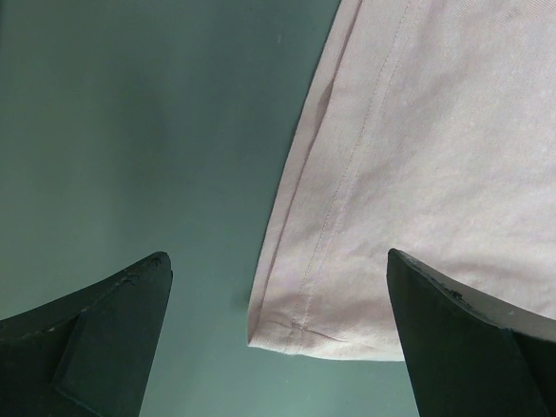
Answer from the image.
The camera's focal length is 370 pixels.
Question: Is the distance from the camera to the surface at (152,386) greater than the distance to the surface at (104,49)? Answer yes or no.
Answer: Yes

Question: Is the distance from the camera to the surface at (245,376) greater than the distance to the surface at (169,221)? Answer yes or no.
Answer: Yes

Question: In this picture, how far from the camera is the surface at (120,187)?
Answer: 181mm

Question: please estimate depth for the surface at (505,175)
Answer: 191mm

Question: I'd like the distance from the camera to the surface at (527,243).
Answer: 205mm

